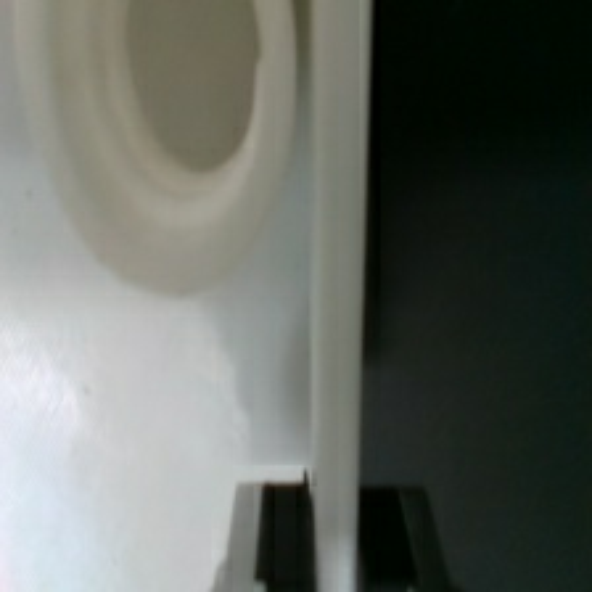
How far away from the viewer does the spot at pixel (395, 241) sit in inches? Digits only.
4.0
Depth reading at the spot at pixel (400, 207) in inches? Digits only.
4.0
Checking: how far is the spot at pixel (445, 252) from my camera right now in inches? Digits only.
4.1
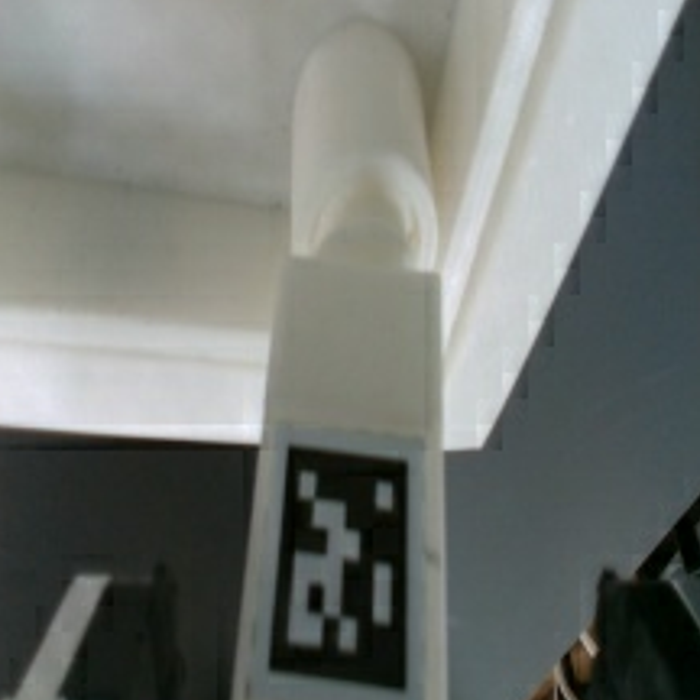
How far away from the viewer does the spot at pixel (34, 17) sit in inches? Digits only.
4.4
Depth reading at the spot at pixel (409, 153) in inches? Digits only.
4.2
Checking: how far is the spot at pixel (170, 536) from my camera right now in inches? Digits only.
9.0
